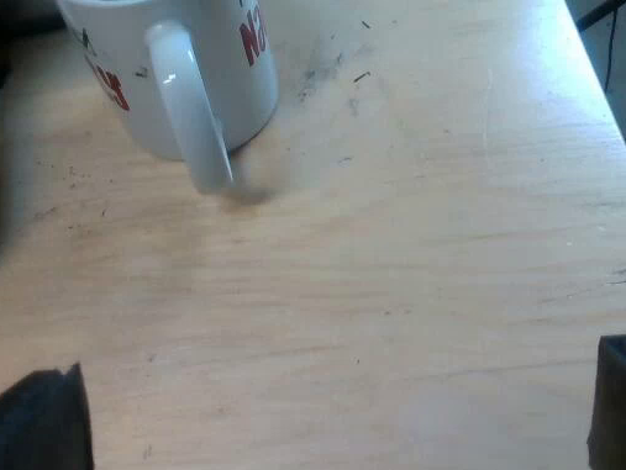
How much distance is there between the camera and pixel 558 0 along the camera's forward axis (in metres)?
0.39

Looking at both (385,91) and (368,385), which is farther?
(385,91)

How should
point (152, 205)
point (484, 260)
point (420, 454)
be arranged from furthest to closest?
point (152, 205), point (484, 260), point (420, 454)

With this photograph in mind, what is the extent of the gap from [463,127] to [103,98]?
18.5 centimetres

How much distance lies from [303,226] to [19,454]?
0.25 m

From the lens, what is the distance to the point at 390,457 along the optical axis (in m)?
0.27

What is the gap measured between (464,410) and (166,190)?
0.557 ft

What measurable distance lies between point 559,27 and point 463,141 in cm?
8.5

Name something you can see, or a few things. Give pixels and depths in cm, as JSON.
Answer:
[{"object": "mug", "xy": [162, 42], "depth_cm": 28.6}, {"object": "bench", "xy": [409, 239], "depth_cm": 32.2}]

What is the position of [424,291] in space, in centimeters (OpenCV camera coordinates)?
(4.5, 2.3, 30.7)

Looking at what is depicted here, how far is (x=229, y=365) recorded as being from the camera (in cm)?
30.1

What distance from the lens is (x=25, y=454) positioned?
0.09 m

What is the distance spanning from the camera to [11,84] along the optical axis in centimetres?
40.8

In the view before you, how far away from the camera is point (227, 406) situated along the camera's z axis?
0.29 metres

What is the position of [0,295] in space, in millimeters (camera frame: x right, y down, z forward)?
(-137, 27, 335)

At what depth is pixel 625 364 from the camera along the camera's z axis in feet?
0.32

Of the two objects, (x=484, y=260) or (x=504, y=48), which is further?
(x=504, y=48)

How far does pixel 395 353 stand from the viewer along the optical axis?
0.966 ft
